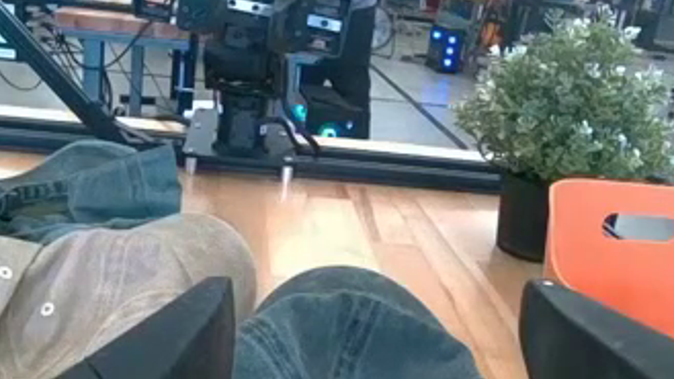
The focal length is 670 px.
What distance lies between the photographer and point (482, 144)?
607 millimetres

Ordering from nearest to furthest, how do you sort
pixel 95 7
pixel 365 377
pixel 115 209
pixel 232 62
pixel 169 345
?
1. pixel 169 345
2. pixel 365 377
3. pixel 115 209
4. pixel 232 62
5. pixel 95 7

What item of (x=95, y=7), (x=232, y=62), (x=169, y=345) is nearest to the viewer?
(x=169, y=345)

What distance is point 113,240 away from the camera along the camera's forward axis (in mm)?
410

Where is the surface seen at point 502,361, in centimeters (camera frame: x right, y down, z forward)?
(11.3, 11.8, 45.9)

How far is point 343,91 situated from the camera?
3.13m

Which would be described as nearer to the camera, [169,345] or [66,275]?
[169,345]

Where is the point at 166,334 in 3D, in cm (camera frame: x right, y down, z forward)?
(-2.1, 1.8, 8.0)

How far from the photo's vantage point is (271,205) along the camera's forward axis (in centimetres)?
67.3

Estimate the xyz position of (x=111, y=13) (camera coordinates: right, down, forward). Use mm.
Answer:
(-679, -528, 1984)

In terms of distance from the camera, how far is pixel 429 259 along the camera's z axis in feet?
1.99

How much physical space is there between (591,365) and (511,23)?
5319 mm

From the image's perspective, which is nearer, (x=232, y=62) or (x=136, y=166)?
(x=136, y=166)

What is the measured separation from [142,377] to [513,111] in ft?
1.72

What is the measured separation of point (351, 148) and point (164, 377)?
77.2 centimetres

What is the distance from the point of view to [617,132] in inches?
21.33

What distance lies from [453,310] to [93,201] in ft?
1.04

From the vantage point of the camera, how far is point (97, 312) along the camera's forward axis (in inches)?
15.02

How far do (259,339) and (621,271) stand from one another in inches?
11.79

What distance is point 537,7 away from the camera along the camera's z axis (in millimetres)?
5042

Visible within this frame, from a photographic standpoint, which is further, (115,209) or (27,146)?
(27,146)

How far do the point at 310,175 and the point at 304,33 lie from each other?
0.749 feet

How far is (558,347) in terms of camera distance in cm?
8.6
